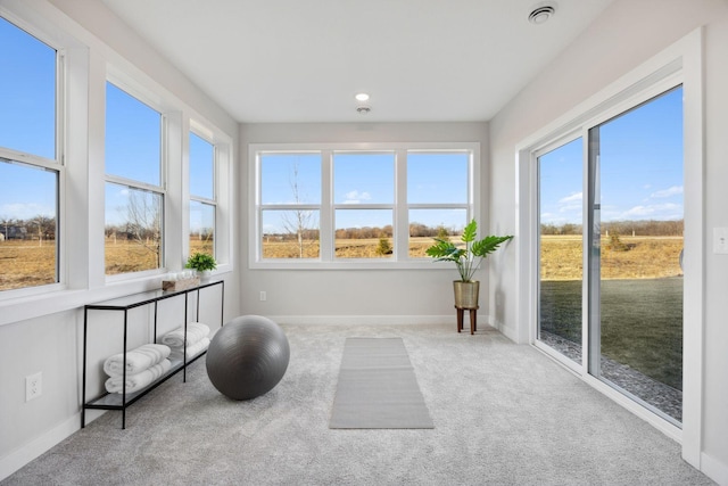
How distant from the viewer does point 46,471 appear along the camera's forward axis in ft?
5.73

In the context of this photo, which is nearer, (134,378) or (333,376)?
(134,378)

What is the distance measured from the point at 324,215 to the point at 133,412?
121 inches

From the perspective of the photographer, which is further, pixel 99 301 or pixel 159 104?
pixel 159 104

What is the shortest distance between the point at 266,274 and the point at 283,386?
2.29m

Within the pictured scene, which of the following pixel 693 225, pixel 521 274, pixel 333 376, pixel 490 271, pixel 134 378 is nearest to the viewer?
pixel 693 225

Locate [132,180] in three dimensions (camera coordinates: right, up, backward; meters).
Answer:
(-1.89, 0.51, -2.84)

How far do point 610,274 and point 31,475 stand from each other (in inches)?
145

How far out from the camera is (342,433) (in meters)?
2.10

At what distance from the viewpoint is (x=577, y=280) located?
2.99 meters

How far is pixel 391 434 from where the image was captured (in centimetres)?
208

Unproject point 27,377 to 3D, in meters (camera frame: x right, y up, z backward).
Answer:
(-1.76, -0.70, -1.82)

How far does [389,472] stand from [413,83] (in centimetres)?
332

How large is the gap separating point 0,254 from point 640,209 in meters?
3.79

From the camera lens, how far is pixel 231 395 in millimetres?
2438

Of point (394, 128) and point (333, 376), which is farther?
point (394, 128)

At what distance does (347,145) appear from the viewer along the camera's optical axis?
474cm

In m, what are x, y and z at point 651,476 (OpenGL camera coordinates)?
(1.41, -1.14, -1.71)

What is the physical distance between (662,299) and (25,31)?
4.12 metres

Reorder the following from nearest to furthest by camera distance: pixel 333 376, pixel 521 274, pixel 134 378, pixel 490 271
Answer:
pixel 134 378
pixel 333 376
pixel 521 274
pixel 490 271

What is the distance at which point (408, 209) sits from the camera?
4.84 m

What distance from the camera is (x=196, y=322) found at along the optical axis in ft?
11.6

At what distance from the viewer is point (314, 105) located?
13.5 ft
